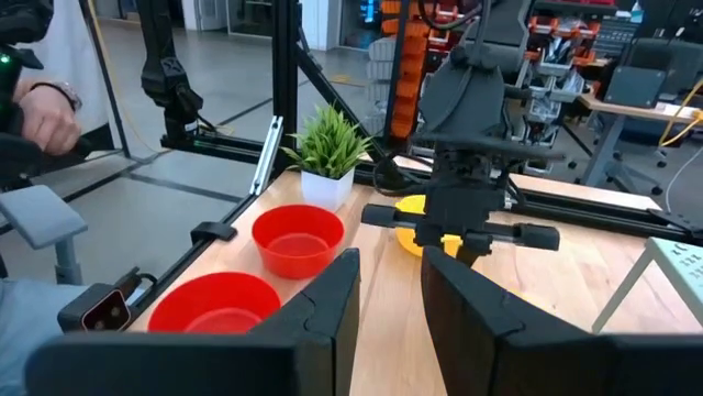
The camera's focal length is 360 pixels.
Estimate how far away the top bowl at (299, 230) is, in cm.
48.0
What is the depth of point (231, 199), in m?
2.033
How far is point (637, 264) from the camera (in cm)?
36.0
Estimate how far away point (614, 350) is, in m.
0.037
